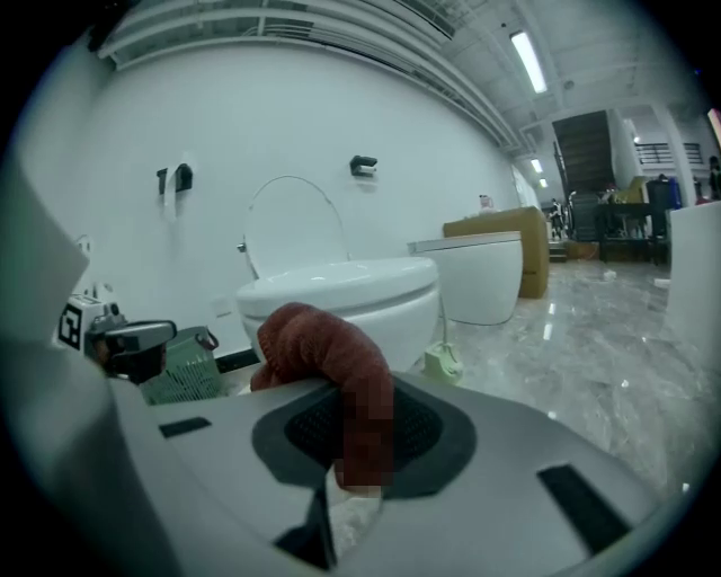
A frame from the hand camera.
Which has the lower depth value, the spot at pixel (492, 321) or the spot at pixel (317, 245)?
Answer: spot at pixel (317, 245)
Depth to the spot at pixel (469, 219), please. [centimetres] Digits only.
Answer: 125.2
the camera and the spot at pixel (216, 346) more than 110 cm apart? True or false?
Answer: False
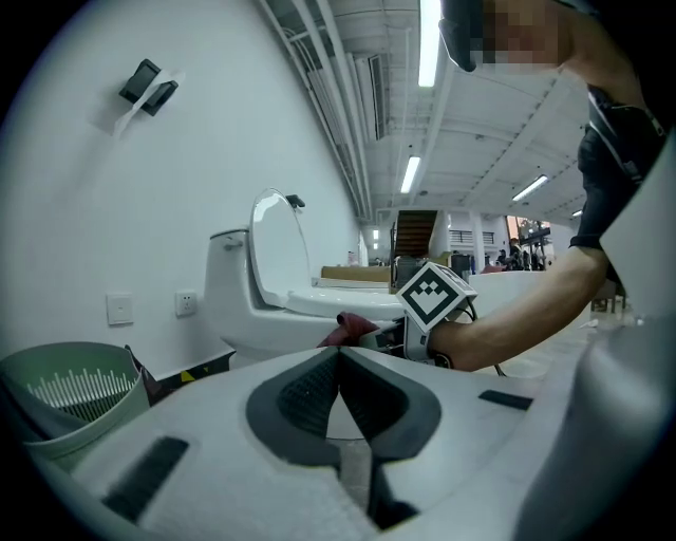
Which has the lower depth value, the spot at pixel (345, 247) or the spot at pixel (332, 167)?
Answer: spot at pixel (332, 167)
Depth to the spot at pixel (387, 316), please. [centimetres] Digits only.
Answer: 31.7
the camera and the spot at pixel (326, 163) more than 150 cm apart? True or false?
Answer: True
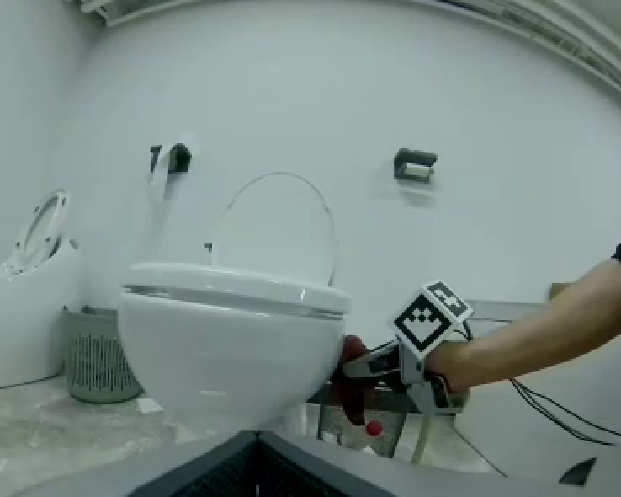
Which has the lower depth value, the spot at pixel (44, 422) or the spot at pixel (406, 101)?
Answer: spot at pixel (44, 422)
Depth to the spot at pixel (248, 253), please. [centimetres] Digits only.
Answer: 71.4
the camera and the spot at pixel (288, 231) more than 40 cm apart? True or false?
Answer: True
